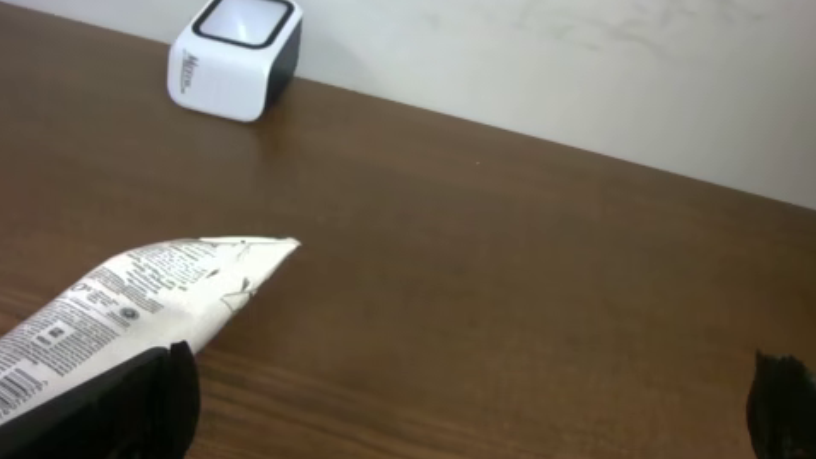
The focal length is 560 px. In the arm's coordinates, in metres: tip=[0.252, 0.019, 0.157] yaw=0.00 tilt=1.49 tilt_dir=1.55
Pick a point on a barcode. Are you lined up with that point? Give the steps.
Barcode: at (11, 389)
Spot straight below the gripper: below the image
Gap right in the image ~ -0.143 m
Gap up in the image ~ 0.072 m
Image right, in the arm's axes = (cos(yaw), sin(yaw)) = (cos(0.00), sin(0.00)) = (1.000, 0.000)
Image up, in the arm's axes = (-sin(yaw), cos(yaw)) = (0.000, 1.000)
Move = gap right * image right + gap up * image up = -0.143 * (1.000, 0.000) + 0.072 * (0.000, 1.000) = (-0.143, 0.072) m
New position = tip + move = (0.252, 0.019) + (-0.143, 0.072) = (0.109, 0.091) m
Length of the move = sqrt((-0.143)**2 + 0.072**2) = 0.160 m
Lined up (within 0.02 m)? 0.160 >= 0.02, so no
